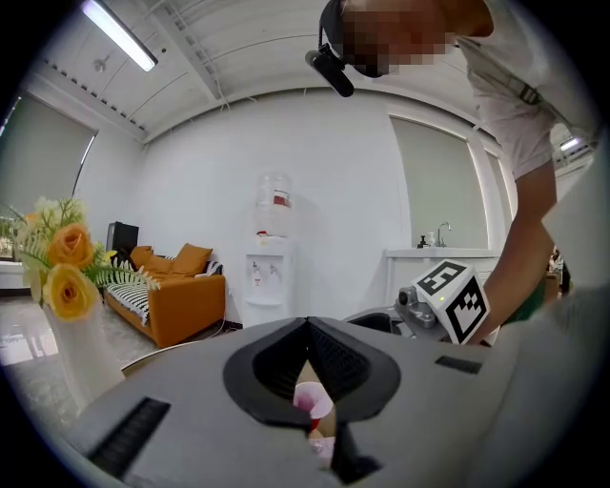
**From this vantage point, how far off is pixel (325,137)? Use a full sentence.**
From the lens, pixel (325,137) is about 1.247 m away.

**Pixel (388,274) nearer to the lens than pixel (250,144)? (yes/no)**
yes

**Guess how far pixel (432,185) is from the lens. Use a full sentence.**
The scene depth at pixel (432,185) is 1.191 m.

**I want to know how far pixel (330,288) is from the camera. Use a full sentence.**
The picture puts pixel (330,288) at a depth of 1.130 m.

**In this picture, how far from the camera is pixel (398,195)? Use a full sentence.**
In this image, the depth of pixel (398,195) is roughly 1.137 m.

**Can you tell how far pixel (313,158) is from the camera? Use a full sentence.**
Looking through the camera, pixel (313,158) is about 1.237 m away.

